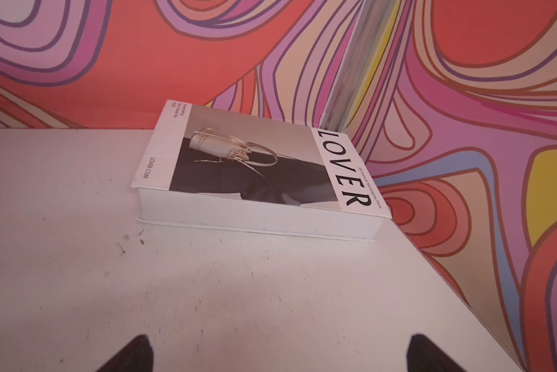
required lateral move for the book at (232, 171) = left
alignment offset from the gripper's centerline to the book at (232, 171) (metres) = 0.056 left, then 0.022 down
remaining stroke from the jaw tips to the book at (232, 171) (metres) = 0.206
